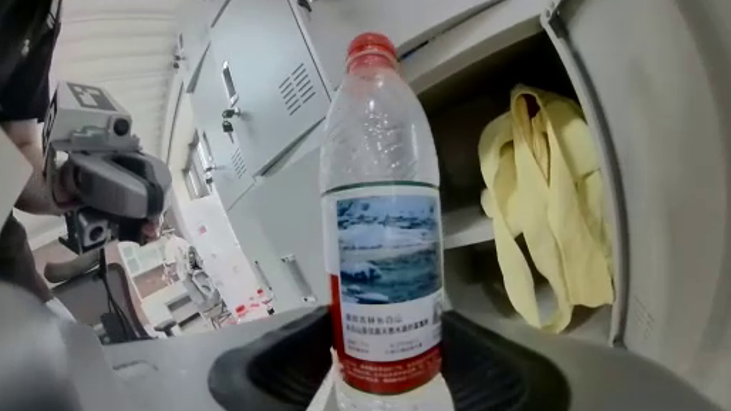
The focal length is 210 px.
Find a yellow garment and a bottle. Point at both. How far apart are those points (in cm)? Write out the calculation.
Yellow garment: at (539, 164), depth ≈ 24.5 cm
Bottle: at (379, 155), depth ≈ 9.0 cm
Difference across the image ≈ 21.4 cm
Depth difference = 24.5 − 9.0 = 15.5 cm
Distance = √(difference across the image² + depth difference²) = √(21.4² + 15.5²) = 26.4 cm
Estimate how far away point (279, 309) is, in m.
0.619
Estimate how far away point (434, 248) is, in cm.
9.3
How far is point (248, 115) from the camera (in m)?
0.382
